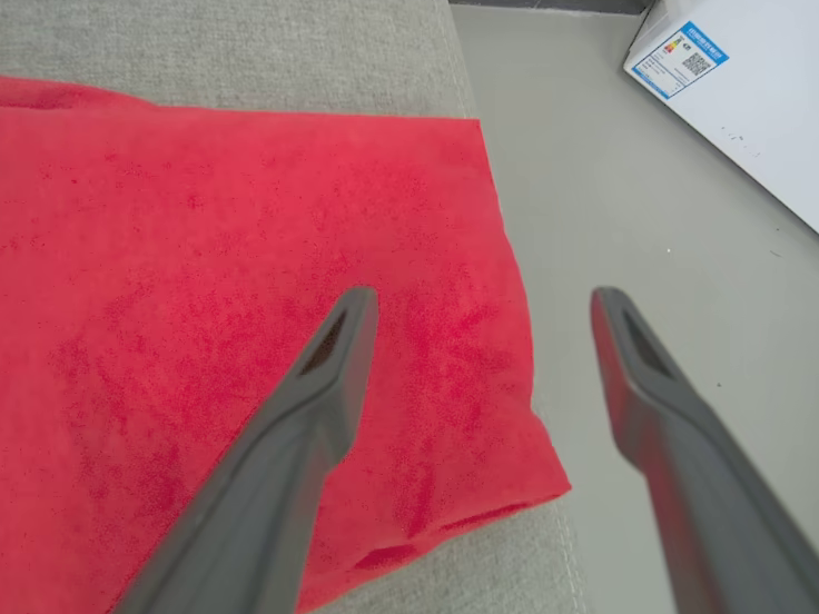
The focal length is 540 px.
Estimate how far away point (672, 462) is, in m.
0.072
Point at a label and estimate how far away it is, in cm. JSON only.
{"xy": [686, 56], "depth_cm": 67.3}
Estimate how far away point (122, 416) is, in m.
0.129
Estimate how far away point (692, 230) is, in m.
0.722
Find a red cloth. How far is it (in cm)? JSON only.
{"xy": [67, 256], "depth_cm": 13.1}
